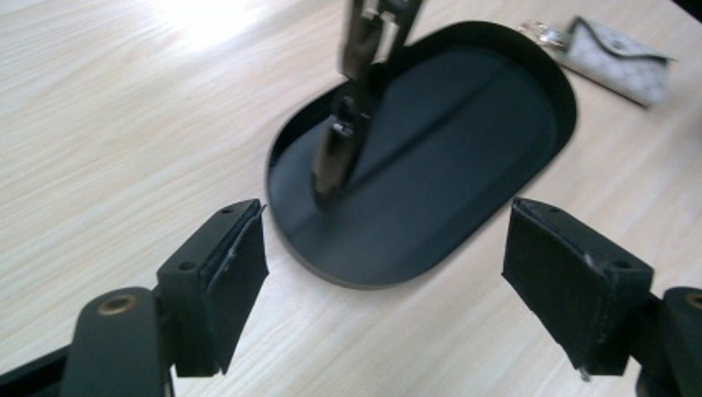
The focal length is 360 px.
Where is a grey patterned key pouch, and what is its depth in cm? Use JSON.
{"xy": [598, 53], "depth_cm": 35.4}
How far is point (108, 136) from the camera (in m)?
0.272
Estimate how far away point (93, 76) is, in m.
0.288
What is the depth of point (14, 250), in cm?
23.4
